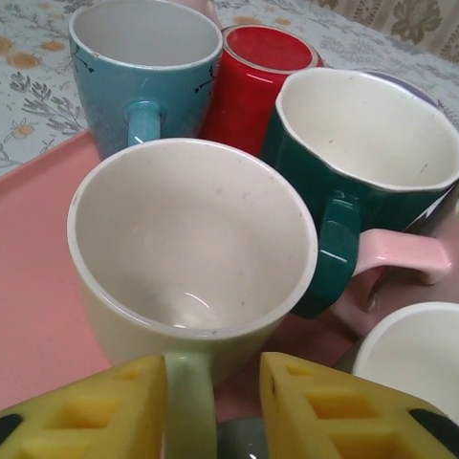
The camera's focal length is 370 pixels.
In this photo, would you say the red mug at [260, 54] is down or up from the teal mug at [369, 153]?
Options: up | down
Answer: up
For the teal mug at [369, 153] to end up at the red mug at [260, 54], does it shift right or left?
Options: left | right
Answer: left
